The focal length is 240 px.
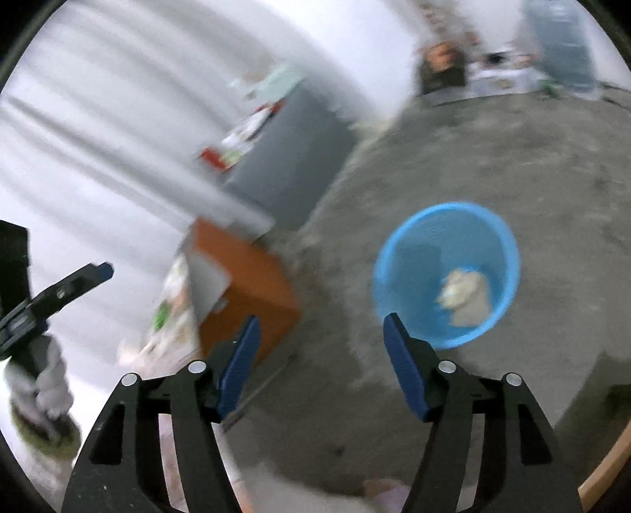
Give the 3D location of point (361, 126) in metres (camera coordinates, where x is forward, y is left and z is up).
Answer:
(1.083, -0.198, 0.676)

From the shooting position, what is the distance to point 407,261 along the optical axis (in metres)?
0.497

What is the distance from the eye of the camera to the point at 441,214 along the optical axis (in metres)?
0.411

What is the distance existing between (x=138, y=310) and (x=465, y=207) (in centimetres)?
156.9

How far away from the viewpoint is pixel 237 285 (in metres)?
0.691

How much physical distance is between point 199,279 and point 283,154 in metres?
0.619

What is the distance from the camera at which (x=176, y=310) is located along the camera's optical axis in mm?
432

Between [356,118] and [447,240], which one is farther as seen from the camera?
[356,118]

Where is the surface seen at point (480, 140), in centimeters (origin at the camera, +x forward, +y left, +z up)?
(61.0, -52.8, 39.7)

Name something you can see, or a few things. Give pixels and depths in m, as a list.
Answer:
- trash (465, 292): 0.496 m

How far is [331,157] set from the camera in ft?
3.397

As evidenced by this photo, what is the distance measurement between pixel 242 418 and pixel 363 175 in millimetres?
1162

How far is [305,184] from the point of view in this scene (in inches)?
40.43

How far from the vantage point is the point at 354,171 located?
3.307ft

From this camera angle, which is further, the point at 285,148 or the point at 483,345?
the point at 285,148

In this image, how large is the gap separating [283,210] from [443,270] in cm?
71.3

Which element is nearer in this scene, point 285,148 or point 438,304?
point 438,304

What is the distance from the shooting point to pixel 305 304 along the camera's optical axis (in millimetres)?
879
